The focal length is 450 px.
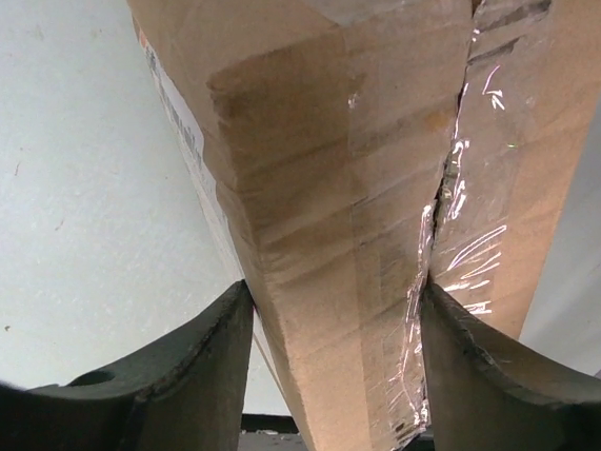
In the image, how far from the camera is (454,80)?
9.1 centimetres

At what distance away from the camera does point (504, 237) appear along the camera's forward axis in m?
0.131

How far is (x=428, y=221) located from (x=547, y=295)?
39.8 cm

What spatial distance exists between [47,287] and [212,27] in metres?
0.194

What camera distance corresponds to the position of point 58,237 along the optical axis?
8.51 inches

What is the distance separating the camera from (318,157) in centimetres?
8.9

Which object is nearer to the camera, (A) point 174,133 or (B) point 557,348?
(A) point 174,133

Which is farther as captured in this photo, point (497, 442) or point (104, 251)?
point (104, 251)

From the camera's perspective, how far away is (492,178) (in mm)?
114

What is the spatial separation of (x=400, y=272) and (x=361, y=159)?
0.040m

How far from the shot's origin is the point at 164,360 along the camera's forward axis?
0.086 meters

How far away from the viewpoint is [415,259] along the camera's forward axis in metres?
0.119

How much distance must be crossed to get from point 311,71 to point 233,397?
0.256 ft

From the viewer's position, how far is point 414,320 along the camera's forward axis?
0.136 metres

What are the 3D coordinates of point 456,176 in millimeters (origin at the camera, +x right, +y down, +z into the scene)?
(38, -12, 108)

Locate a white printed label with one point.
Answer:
(168, 94)

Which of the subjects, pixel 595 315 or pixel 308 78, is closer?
pixel 308 78

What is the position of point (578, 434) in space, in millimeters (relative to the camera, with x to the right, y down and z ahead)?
(31, 24, 47)
